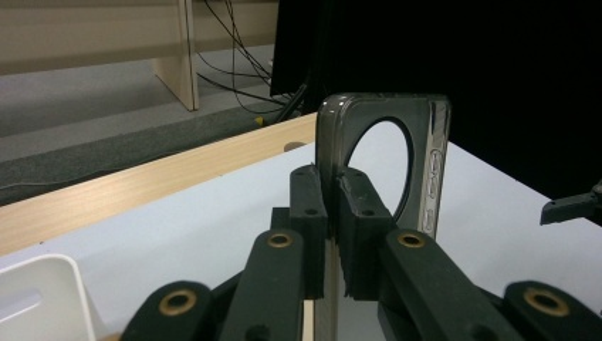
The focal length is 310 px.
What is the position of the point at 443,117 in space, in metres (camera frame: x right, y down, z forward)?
(0.058, -0.022, 0.124)

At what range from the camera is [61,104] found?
1663 millimetres

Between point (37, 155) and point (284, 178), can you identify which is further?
point (37, 155)

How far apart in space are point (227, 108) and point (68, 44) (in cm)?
79.0

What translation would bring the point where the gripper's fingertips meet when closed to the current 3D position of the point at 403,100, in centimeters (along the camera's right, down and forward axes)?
(2.9, -3.4, 0.3)

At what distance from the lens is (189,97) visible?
5.561ft

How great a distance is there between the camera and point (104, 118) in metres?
1.60

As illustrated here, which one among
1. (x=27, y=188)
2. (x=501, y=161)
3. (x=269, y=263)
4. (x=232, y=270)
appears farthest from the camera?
(x=27, y=188)

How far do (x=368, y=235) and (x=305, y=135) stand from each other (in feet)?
1.59

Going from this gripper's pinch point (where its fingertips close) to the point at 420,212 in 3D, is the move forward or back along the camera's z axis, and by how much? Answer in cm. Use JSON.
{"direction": "forward", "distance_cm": 2.5}

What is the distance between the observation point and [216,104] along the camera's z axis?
1851mm

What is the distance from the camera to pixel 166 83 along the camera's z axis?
6.247 feet

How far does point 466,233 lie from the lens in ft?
1.30

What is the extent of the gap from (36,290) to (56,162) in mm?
1432

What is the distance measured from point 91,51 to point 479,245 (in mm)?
1580

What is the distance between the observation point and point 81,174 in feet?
4.24

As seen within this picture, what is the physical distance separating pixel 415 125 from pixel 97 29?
1568mm

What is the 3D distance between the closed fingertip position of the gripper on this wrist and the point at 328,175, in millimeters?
6

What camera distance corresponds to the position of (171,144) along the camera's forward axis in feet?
4.97

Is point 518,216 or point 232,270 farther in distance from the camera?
point 518,216

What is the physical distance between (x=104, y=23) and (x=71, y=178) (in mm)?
660

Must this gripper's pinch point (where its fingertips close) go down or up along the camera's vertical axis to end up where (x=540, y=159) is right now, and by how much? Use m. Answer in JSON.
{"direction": "up", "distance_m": 0.040}

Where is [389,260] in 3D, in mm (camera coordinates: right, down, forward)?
(20, 20, 70)

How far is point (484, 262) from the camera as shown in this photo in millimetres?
366

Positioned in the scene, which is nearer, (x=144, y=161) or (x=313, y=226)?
(x=313, y=226)

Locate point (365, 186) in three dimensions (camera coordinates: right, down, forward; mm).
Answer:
(20, 5, 94)

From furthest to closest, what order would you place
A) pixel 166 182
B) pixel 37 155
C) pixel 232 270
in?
pixel 37 155
pixel 166 182
pixel 232 270
